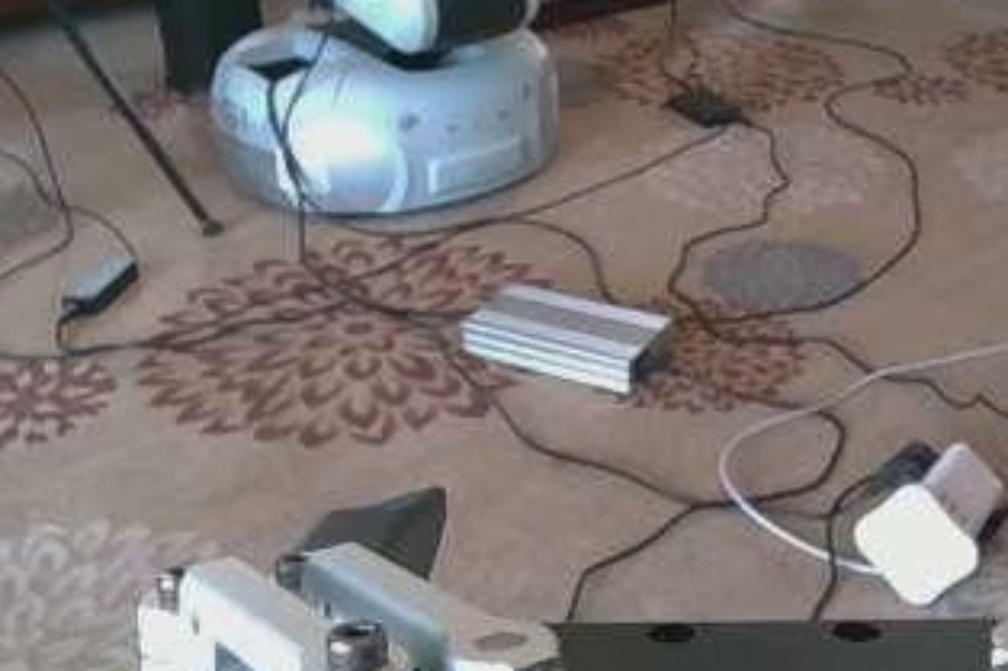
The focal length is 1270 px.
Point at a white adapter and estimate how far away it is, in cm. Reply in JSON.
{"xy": [926, 528], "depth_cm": 122.4}
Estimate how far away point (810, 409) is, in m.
1.568
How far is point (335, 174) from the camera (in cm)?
201.9
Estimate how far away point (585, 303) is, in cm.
171.6
